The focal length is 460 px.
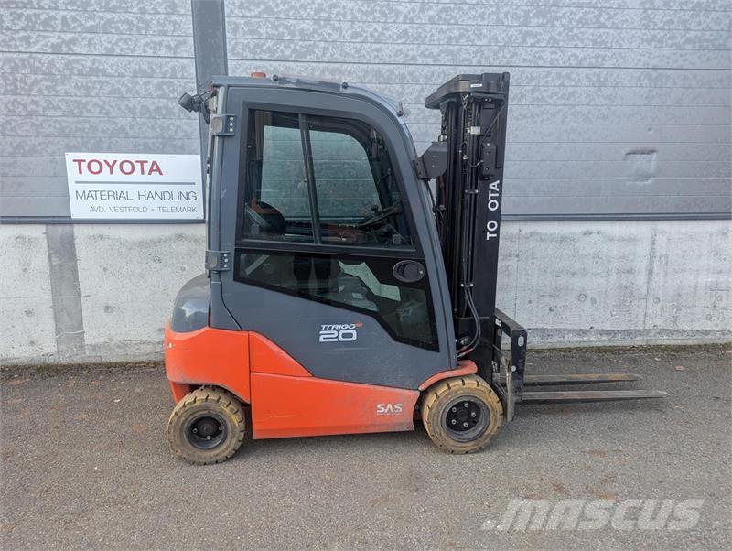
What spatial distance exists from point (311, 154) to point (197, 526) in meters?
2.16

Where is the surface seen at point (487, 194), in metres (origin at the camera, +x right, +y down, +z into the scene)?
(0.82, -0.54, 3.11)

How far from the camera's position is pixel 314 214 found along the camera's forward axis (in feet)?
9.05

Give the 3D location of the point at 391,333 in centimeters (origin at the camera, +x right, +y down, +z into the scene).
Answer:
(16, 37, 295)

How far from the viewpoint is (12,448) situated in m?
3.28

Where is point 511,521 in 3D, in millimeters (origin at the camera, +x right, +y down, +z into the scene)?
(799, 1345, 2527)

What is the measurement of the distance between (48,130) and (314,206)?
3.30 meters

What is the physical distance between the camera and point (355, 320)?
9.50 feet

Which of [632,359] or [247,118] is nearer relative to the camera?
[247,118]

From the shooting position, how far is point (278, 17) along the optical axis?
14.5 ft

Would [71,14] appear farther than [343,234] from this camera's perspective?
Yes

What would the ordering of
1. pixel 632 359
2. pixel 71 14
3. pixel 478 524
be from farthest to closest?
1. pixel 632 359
2. pixel 71 14
3. pixel 478 524

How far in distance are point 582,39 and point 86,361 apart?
612 centimetres

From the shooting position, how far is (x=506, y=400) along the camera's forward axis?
128 inches

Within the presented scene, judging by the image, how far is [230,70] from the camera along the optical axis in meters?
4.47

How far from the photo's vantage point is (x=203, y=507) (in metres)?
2.64

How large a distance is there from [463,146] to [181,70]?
2961 mm

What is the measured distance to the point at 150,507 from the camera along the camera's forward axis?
8.68ft

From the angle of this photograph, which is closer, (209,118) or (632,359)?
(209,118)

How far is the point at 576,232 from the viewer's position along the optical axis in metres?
5.02

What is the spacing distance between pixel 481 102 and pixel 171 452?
123 inches

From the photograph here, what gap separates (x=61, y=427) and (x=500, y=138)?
388 centimetres

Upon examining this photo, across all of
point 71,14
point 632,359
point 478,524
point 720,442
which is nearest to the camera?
point 478,524
